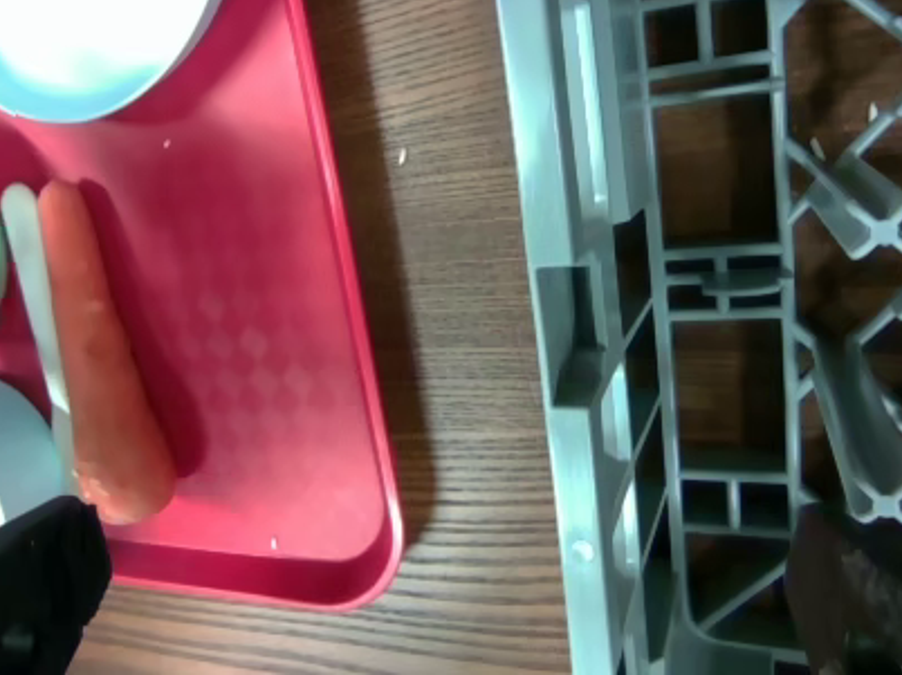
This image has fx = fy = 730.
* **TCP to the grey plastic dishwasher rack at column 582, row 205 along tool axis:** 0.06 metres
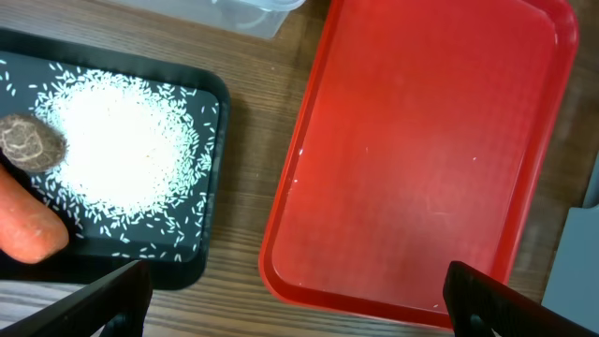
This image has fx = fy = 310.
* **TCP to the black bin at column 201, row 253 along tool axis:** 0.15 metres
